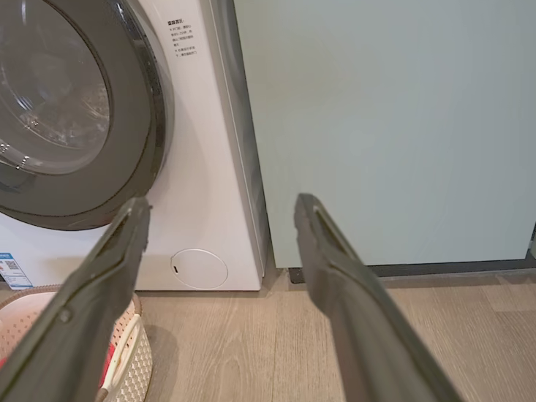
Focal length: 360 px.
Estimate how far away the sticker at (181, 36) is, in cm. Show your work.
Real span ≈ 4.7 cm
Edges: (178, 19), (186, 56)
Span in the image = √((186 − 178)² + (56 − 19)²) = 38 px
Depth = focal length × real span / span in the image = 360 × 4.7 / 38 = 44.5 cm
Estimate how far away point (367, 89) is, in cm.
47.5
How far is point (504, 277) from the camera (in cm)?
65.0
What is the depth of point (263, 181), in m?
0.565
